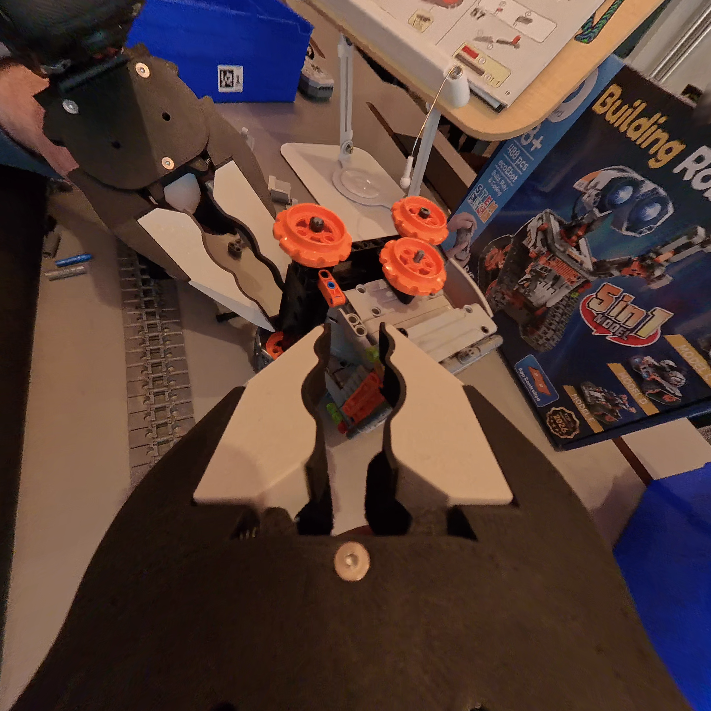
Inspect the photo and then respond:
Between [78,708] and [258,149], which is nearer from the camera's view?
[78,708]

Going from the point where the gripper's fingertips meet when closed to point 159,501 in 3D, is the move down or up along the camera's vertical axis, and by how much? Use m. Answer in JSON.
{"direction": "down", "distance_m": 0.045}

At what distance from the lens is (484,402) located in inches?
3.48

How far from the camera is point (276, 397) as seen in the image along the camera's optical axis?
8.8 cm

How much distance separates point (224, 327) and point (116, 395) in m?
0.090

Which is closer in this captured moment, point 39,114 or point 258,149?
point 39,114

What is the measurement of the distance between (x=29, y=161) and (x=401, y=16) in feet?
1.088

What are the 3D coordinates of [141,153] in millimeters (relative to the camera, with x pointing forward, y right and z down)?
(162, -116, -110)

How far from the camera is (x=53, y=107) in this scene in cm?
14.5

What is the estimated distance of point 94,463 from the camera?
0.183 meters

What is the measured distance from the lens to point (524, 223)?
32.2 centimetres

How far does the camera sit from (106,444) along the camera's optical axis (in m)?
0.190

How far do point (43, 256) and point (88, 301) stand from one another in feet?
0.189

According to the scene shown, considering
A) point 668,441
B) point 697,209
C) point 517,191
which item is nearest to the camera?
point 697,209

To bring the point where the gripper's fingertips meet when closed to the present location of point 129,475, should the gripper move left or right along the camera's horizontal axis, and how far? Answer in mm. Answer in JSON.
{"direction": "left", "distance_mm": 141}

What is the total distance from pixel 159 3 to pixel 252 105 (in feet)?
0.535

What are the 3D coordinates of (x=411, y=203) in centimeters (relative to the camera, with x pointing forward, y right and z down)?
(19.4, 3.7, -9.9)

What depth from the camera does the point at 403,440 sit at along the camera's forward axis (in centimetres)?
7.5

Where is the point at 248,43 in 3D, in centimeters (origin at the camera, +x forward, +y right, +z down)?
(41.6, -14.9, -43.5)

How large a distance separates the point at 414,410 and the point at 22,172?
389 mm

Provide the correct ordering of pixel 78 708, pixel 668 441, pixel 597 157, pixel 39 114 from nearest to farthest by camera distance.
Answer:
pixel 78 708 < pixel 39 114 < pixel 597 157 < pixel 668 441

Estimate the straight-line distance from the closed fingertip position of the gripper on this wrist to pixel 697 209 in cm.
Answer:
26.4

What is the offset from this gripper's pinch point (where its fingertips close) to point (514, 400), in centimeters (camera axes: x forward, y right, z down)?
(17.3, 17.3, 6.4)

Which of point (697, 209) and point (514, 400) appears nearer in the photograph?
point (697, 209)

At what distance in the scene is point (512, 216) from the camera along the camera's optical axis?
33.3 centimetres

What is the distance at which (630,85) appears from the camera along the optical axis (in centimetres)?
24.1

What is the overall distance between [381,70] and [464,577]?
2.956 metres
